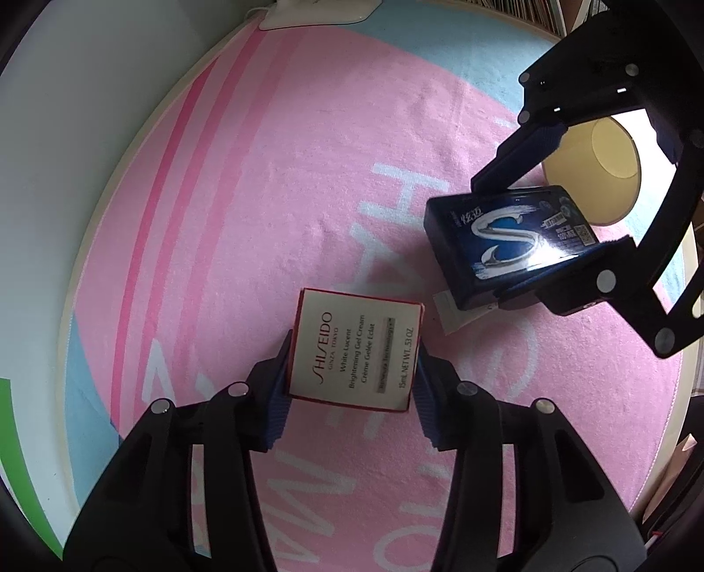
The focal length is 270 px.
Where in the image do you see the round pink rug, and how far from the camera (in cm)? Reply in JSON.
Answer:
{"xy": [307, 185], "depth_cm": 15.6}

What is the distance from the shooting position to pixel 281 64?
0.648 feet

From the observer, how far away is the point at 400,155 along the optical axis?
155 mm

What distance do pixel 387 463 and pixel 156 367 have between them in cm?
15.4

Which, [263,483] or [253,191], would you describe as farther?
[253,191]

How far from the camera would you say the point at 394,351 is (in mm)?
89

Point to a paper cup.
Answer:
[598, 172]

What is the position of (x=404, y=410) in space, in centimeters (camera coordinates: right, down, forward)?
(1.7, 4.7, 8.4)

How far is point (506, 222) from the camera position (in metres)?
0.106

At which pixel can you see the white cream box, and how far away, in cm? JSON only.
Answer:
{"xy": [354, 349], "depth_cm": 8.9}

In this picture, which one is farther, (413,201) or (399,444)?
(413,201)

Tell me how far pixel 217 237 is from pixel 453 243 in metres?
0.136

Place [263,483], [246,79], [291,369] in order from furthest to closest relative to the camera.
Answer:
[246,79] → [263,483] → [291,369]

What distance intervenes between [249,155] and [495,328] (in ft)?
0.623

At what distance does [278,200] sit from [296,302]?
0.063 m

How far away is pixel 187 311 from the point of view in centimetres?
14.4

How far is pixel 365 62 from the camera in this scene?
18.6cm

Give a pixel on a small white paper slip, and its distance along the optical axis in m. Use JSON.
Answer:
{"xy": [448, 310], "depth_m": 0.129}

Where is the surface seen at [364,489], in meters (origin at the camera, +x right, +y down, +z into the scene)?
(0.006, 0.114, 0.111)

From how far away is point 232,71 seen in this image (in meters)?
0.206

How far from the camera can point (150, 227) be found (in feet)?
0.540
